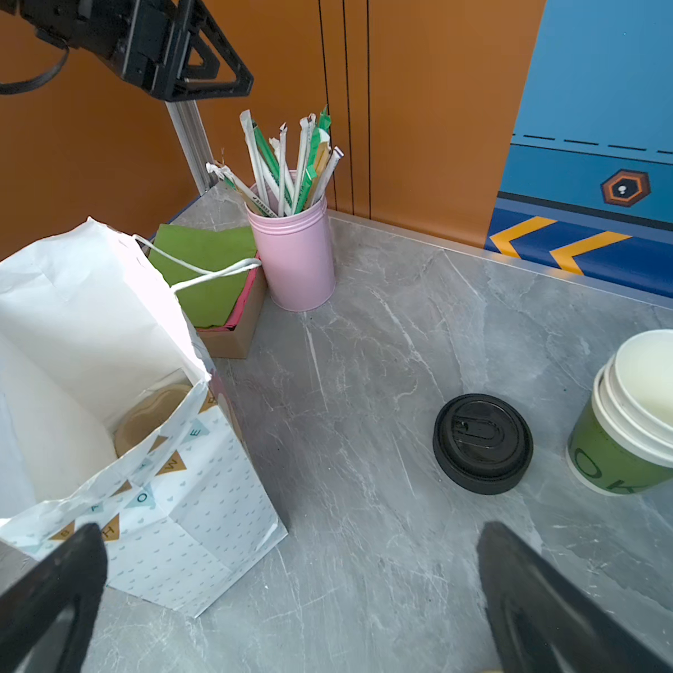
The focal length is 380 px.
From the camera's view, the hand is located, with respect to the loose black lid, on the left.
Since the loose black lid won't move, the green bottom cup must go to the left in the image to meet it.
